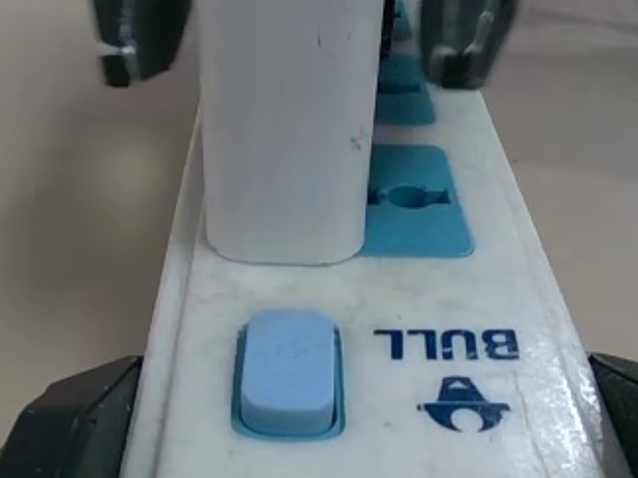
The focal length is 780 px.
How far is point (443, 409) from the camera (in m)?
0.09
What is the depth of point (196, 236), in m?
0.12
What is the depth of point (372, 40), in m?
0.09
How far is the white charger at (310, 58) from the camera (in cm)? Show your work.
Physical span ≈ 2.2 cm
Edges: (198, 58), (378, 58)
Span in pixels = 378 − 198 = 180 px
Depth = focal length × physical span ÷ span in pixels = 780 × 2.2 ÷ 180 = 9.5 cm
